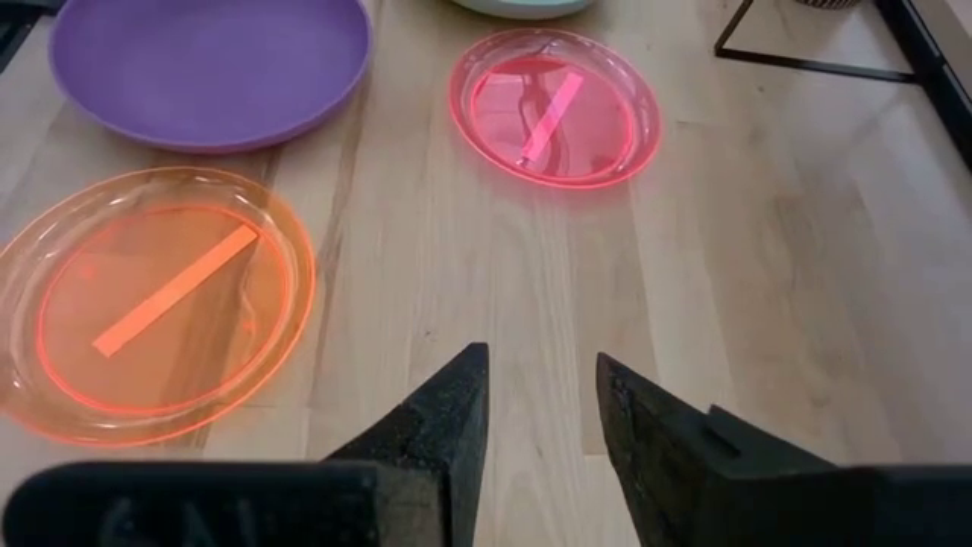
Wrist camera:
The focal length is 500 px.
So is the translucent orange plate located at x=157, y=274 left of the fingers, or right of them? Left.
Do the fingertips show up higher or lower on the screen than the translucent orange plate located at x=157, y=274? Lower.
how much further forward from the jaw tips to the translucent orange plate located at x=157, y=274 Roughly 6 in.
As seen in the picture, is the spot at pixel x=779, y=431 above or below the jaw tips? Below.
